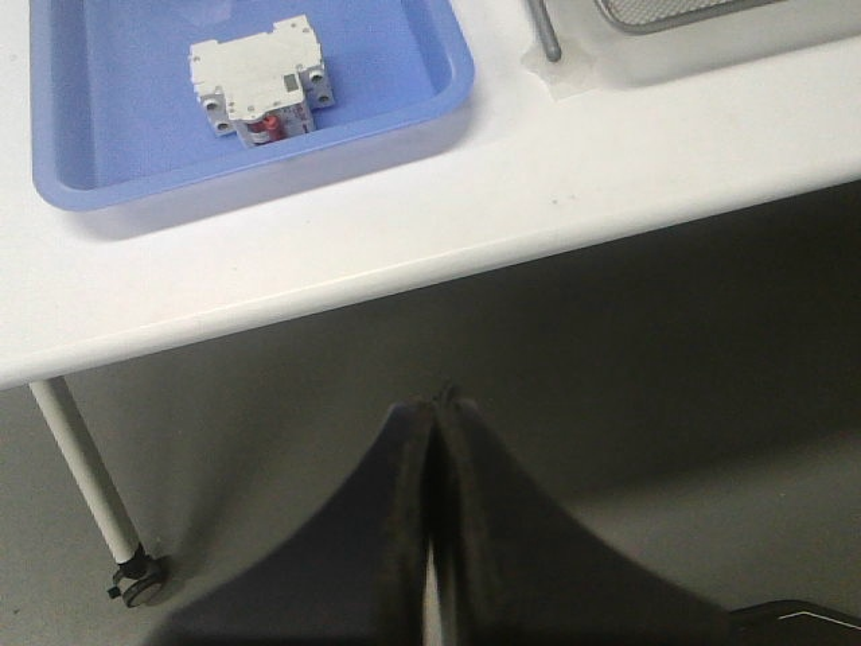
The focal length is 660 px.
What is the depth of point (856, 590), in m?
0.931
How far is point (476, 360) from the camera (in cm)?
113.9
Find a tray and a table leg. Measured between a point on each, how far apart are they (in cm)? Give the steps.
Tray: pixel (444, 94), depth ≈ 37.9 cm
Table leg: pixel (85, 486), depth ≈ 92.2 cm
Difference across the image ≈ 61.8 cm
Depth difference = 92.2 - 37.9 = 54.3 cm
Total distance = √(difference across the image² + depth difference²) = √(61.8² + 54.3²) = 82.3 cm
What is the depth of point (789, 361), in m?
1.074
